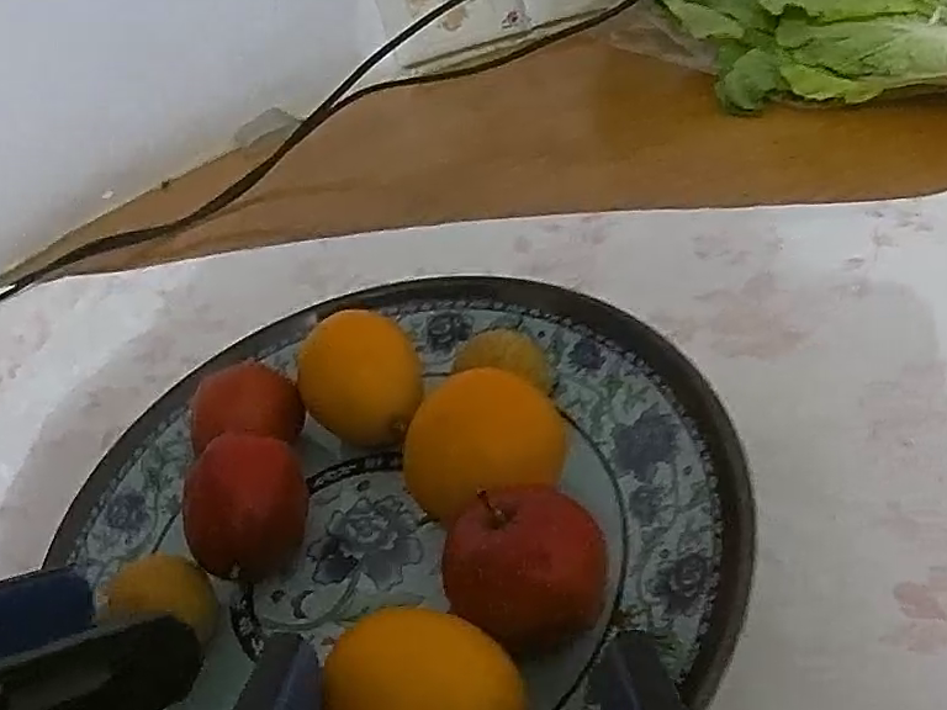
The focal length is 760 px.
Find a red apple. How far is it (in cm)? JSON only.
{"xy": [527, 554], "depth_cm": 13.2}
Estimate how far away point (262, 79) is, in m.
0.417
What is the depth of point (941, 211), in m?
0.213
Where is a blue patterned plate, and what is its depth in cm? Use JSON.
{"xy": [657, 459], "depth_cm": 16.6}
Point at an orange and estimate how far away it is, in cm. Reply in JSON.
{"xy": [424, 698], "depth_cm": 11.7}
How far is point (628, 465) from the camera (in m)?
0.171
